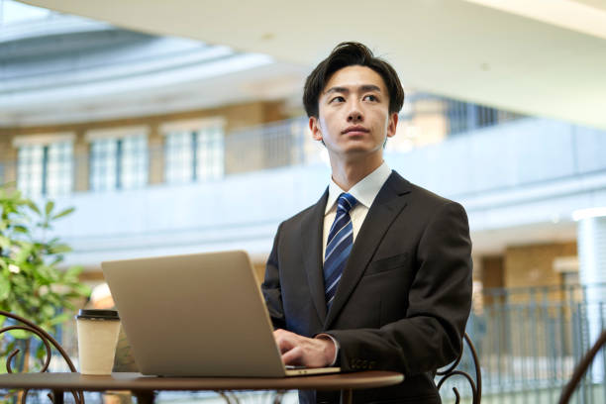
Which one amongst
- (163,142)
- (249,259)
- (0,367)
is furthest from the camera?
(163,142)

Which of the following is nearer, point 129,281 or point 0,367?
point 129,281

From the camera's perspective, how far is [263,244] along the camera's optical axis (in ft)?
46.0

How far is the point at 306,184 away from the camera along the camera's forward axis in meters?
13.8

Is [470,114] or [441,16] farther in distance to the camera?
[470,114]

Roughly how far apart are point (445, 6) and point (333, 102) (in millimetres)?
2976

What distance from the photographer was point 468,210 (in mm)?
11820

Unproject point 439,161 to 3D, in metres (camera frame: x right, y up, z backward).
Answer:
(2.36, 0.69, -12.34)

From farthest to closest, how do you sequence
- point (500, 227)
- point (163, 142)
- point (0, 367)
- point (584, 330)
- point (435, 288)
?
1. point (163, 142)
2. point (500, 227)
3. point (584, 330)
4. point (0, 367)
5. point (435, 288)

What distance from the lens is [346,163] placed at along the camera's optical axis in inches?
76.2

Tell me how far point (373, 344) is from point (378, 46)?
13.3 feet

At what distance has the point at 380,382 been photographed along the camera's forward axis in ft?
3.90

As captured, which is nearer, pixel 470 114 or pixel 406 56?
pixel 406 56

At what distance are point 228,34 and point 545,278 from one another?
1093 cm

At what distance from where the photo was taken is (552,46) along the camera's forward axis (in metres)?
5.28

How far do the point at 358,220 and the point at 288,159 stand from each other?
1299 centimetres

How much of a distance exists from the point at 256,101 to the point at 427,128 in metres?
4.01

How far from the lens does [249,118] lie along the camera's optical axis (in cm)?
1628

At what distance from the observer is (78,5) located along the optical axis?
4.32 meters

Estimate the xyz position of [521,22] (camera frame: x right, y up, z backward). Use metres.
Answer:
(1.48, 1.22, -4.83)

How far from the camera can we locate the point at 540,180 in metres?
10.8

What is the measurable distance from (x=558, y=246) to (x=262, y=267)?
650 centimetres

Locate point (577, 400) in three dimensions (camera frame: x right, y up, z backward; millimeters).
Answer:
(2531, -1829, -6562)
